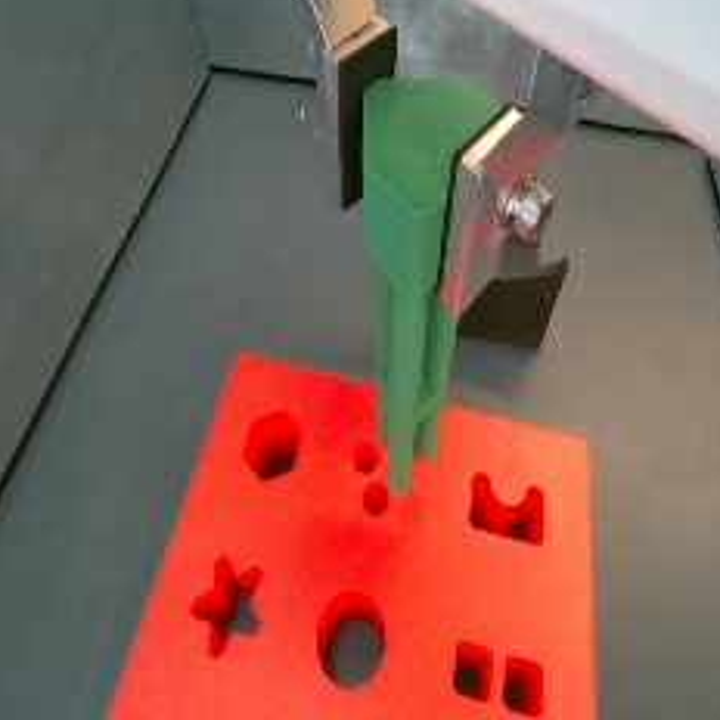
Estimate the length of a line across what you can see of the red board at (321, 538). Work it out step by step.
Actual size: about 23.2 cm
Edge pixels: (172, 538), (588, 538)
Size in pixels = 588 - 172 = 416 px
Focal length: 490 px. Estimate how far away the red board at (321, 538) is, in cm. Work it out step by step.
Distance from the camera = focal length * actual size / size in pixels = 490 * 23.2 / 416 = 27.3 cm
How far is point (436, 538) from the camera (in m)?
0.270
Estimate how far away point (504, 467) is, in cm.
28.9
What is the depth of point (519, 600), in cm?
25.5
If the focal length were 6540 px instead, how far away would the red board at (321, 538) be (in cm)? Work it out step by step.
Distance from the camera = focal length * actual size / size in pixels = 6540 * 23.2 / 416 = 364.7 cm
